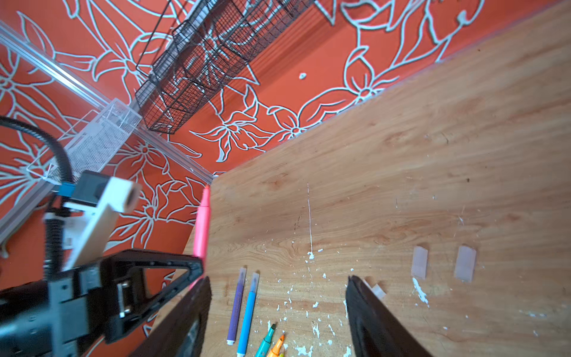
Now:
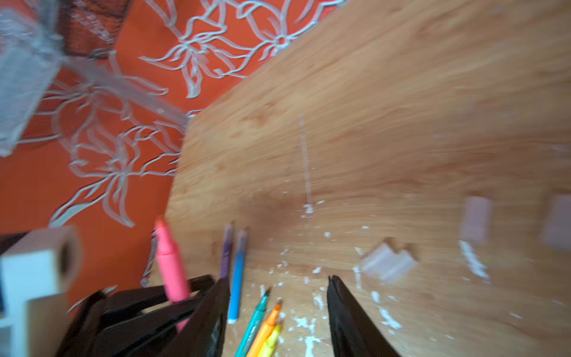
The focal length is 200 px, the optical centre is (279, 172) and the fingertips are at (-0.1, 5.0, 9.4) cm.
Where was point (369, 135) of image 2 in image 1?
[355, 203]
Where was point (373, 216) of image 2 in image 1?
[357, 261]
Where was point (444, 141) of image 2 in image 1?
[401, 210]
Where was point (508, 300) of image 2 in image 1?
[440, 317]
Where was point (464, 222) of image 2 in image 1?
[413, 264]
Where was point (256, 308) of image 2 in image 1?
[262, 341]
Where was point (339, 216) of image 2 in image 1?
[333, 261]
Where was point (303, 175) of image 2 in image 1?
[307, 229]
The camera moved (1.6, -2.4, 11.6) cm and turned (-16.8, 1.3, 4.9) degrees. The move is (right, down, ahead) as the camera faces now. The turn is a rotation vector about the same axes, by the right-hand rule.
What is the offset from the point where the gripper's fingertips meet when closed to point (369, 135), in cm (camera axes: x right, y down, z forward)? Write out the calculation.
In image 1: (355, 203)
Lens distortion: small
Without the rotation = (355, 203) rotated by (16.8, -1.3, -4.9) degrees = (350, 138)
Disparity in x = 350 - 369 = -19 px
Pixels from centre = 350 - 279 = 71 px
Depth = (focal length * move right - pixels from centre * move ahead) / disparity = (200 * 1.6 - 71 * 11.6) / (-19) = (320 - 823.6) / (-19) = -503.6 / (-19) = 26.5 cm
Right of the camera ~ 12.1 cm
Down from the camera ~ -4.7 cm
From the fingertips = (right, down, depth) - fingertips = (12.1, -4.7, 26.5) - (-0.1, 5.0, 9.4) = (12.2, -9.7, 17.1) cm
Between the fingers? no
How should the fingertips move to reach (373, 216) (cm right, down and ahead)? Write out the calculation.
In image 1: (357, 261)
Lens distortion: small, but non-square pixels can throw off triangulation
Depth by eye ~ 23.4 cm
Right of the camera ~ 11.0 cm
Down from the camera ~ 4.8 cm
From the fingertips = (right, down, depth) - fingertips = (11.0, 4.8, 23.4) - (-0.1, 5.0, 9.4) = (11.1, -0.2, 14.0) cm
Between the fingers? no
